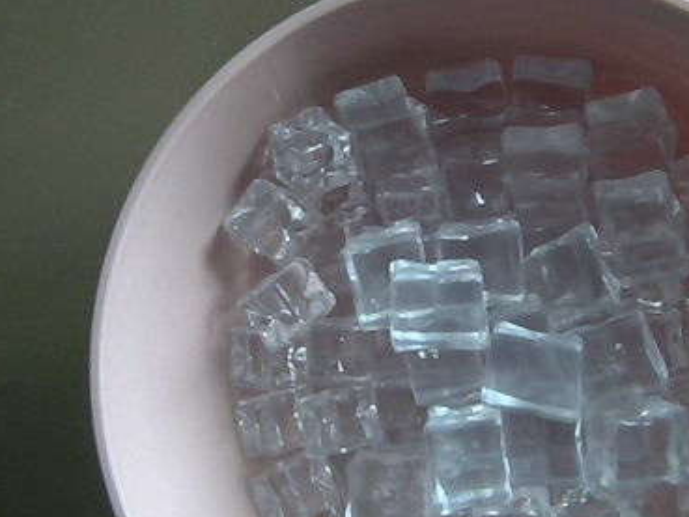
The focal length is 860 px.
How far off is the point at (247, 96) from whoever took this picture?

The point at (247, 96) sits about 0.222 metres away.

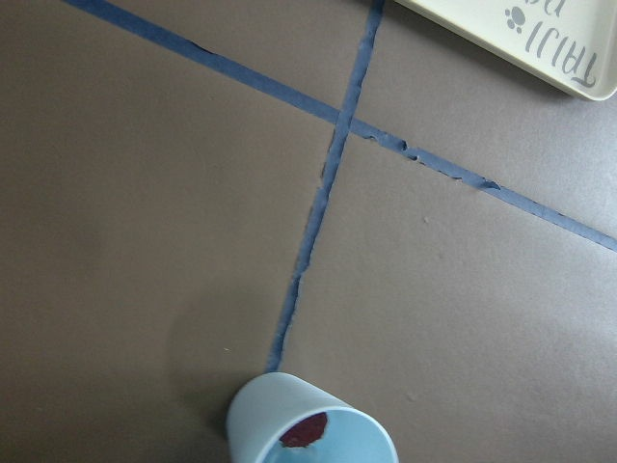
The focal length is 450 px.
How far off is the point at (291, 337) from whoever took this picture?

The point at (291, 337) sits about 0.285 metres away.

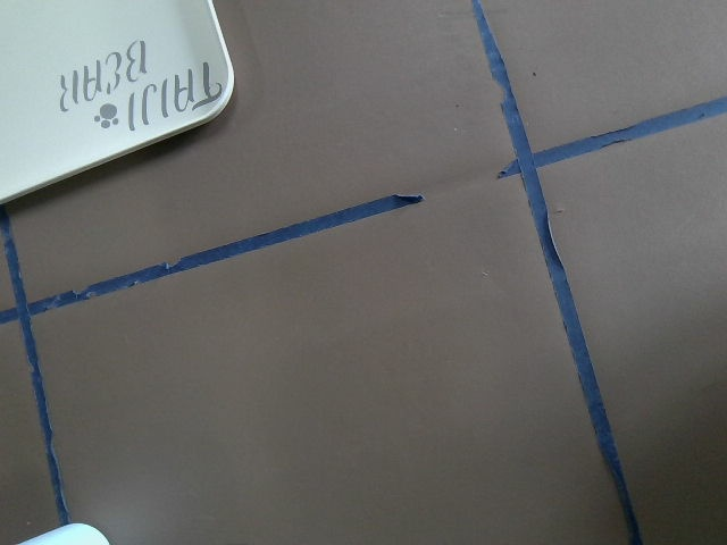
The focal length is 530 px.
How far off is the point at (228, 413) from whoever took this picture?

The point at (228, 413) sits about 0.382 metres away.

